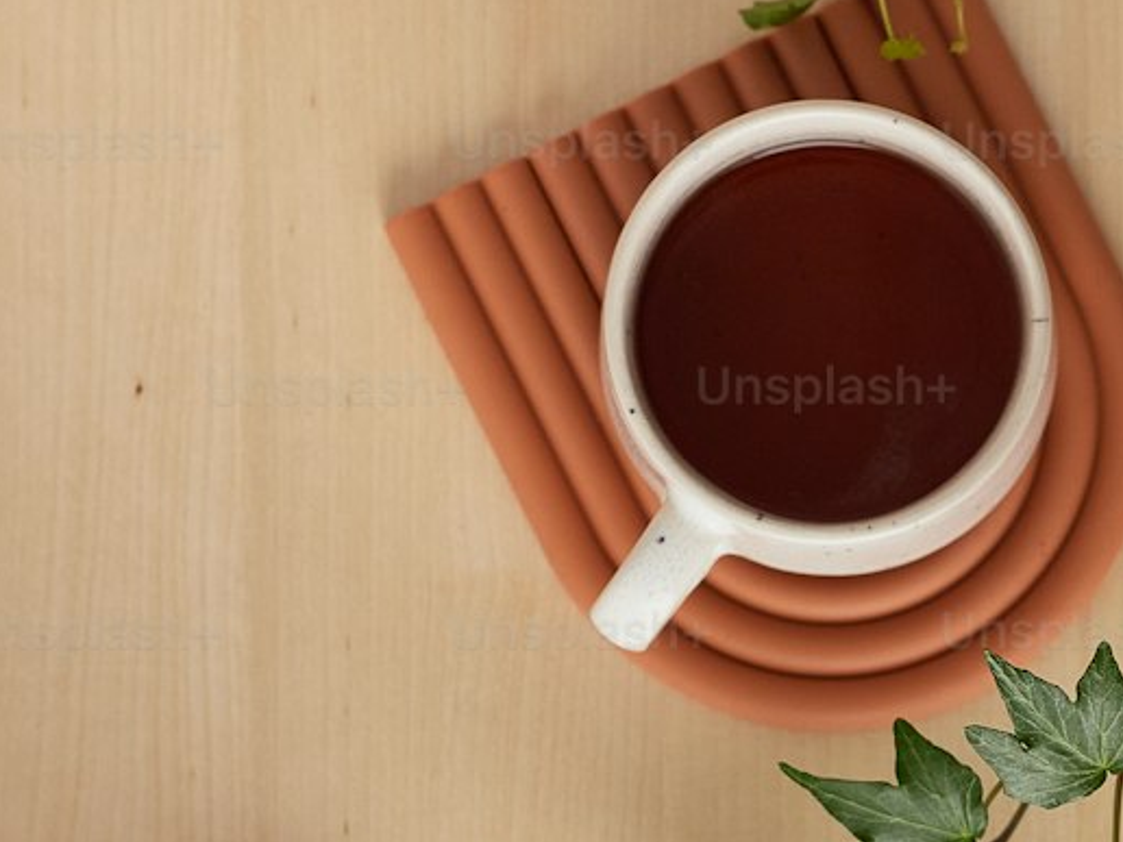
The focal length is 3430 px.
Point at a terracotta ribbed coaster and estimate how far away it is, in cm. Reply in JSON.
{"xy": [584, 475], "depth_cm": 73.9}
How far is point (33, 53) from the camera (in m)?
0.754
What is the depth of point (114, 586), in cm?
75.8
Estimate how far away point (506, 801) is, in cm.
75.7
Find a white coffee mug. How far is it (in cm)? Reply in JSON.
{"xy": [782, 534], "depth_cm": 66.3}
